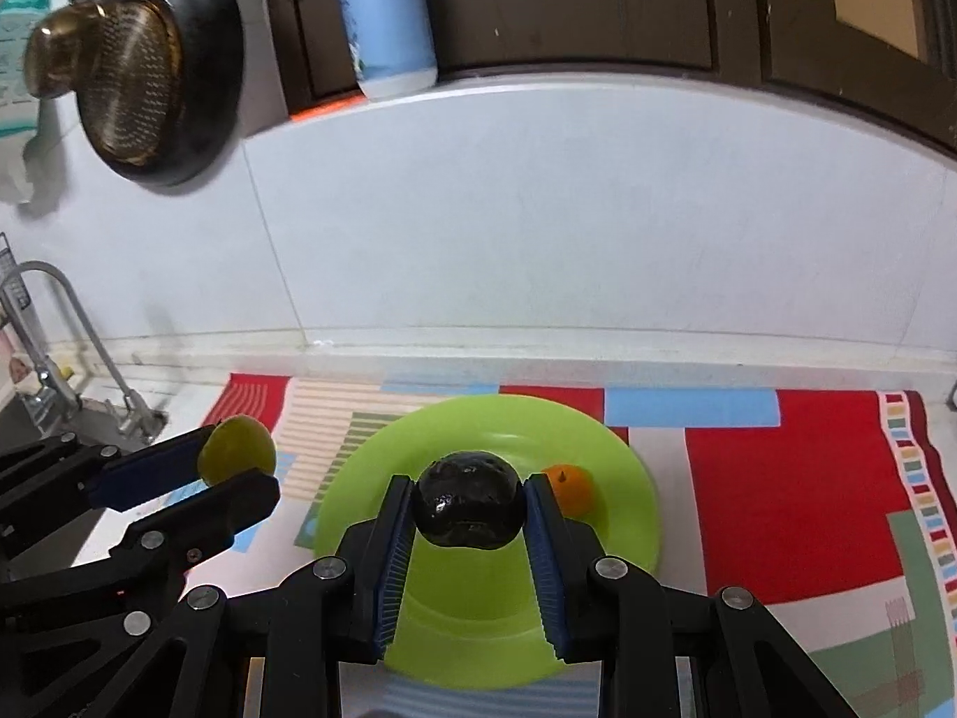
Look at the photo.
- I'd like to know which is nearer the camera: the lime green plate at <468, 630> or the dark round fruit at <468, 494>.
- The dark round fruit.
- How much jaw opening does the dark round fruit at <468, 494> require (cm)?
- 3.0 centimetres.
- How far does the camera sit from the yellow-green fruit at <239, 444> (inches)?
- 5.2 inches.
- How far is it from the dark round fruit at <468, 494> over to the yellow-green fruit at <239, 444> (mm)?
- 83 millimetres.
